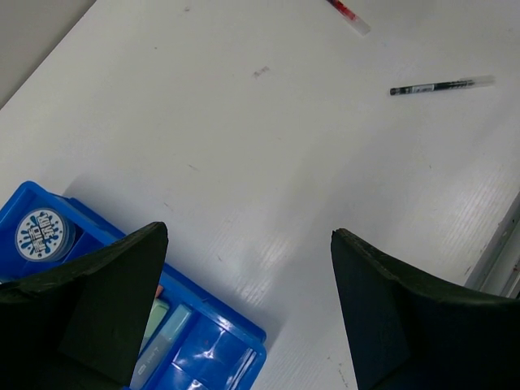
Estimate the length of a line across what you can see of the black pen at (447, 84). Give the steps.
Real span ≈ 14.7 cm
Edge pixels: (390, 91), (494, 80)
Span in pixels = √((494 − 390)² + (91 − 80)²) = 105 px
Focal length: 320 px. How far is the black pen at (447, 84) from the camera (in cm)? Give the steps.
Depth = focal length × real span ÷ span in pixels = 320 × 14.7 ÷ 105 = 44.8 cm
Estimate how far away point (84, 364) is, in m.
0.08
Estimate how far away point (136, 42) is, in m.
0.50
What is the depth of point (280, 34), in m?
0.49
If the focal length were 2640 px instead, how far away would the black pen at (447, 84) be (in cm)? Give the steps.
Depth = focal length × real span ÷ span in pixels = 2640 × 14.7 ÷ 105 = 369.6 cm
